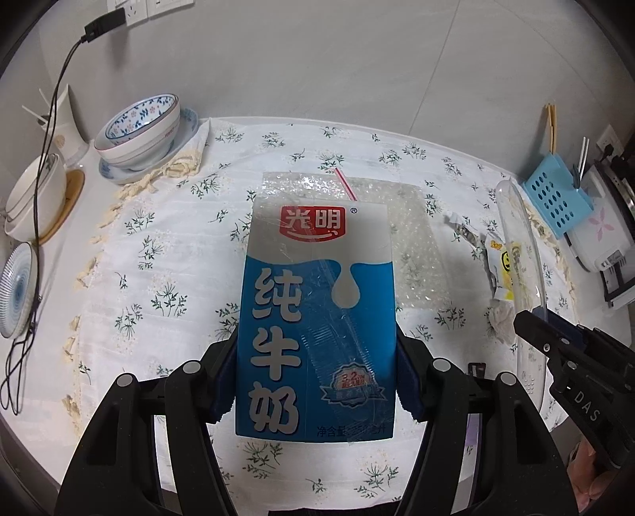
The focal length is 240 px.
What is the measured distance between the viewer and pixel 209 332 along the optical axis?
0.725 feet

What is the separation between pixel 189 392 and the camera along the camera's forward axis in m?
0.06

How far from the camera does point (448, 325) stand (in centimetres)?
24.7

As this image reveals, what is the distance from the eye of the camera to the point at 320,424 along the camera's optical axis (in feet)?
0.26

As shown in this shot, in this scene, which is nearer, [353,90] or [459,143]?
[353,90]

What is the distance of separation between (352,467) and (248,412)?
0.18 metres

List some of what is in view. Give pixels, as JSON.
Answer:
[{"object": "cable", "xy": [52, 131]}]

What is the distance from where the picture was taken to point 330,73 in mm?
304

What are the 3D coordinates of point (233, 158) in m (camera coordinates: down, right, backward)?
(-0.153, -0.122, -0.329)

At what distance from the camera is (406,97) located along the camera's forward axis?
0.33 meters

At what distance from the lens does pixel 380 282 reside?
0.10 metres

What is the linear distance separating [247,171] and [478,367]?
0.40 meters

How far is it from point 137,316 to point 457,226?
434 mm

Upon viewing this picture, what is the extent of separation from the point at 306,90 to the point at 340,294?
1.245 feet

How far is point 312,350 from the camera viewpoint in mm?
89

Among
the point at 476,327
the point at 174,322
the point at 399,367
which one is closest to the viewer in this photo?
the point at 399,367

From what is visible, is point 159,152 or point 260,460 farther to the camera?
point 159,152

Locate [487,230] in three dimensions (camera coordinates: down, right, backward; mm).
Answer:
(-50, 277, -321)
